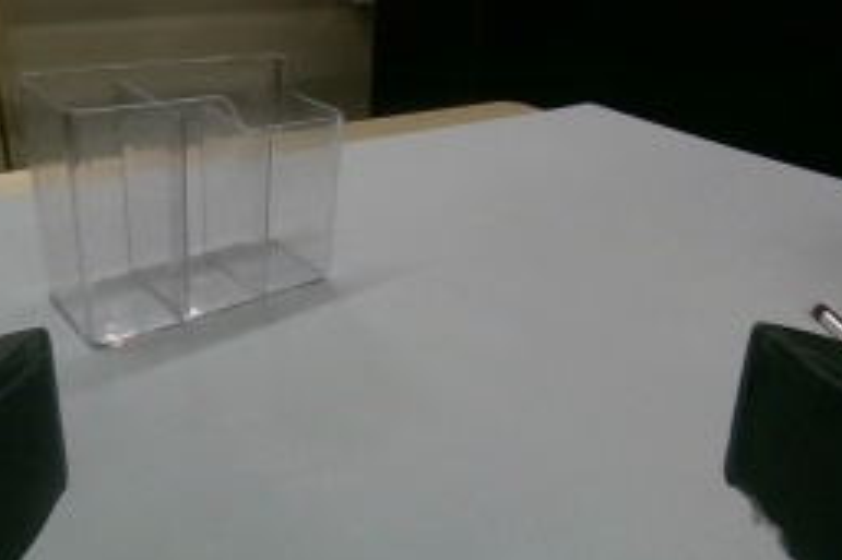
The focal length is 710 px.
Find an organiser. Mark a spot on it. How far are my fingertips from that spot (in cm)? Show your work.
Where the fingertips would meet: pixel (390, 348), depth ~ 11.2 cm
Organiser: pixel (181, 149), depth ~ 26.8 cm
Forward = object depth - fingertip depth = 26.8 - 11.2 = 15.6 cm
Right of the fingertips ~ -6.4 cm
Down from the fingertips ~ -6.6 cm
Distance = sqrt(forward**2 + right**2 + down**2) = sqrt(15.6**2 + (-6.4)**2 + (-6.6)**2) = 18.1 cm
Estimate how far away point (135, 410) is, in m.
0.265
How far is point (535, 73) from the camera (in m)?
1.430
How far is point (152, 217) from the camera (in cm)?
28.1
